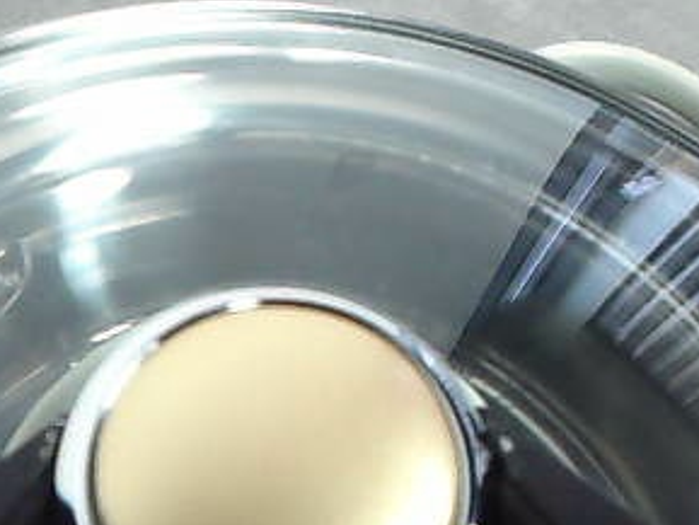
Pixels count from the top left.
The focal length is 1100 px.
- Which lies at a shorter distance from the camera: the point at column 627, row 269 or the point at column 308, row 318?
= point at column 308, row 318
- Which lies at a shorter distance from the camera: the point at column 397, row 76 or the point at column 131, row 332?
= point at column 131, row 332
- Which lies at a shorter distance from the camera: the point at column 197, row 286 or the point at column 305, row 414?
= point at column 305, row 414
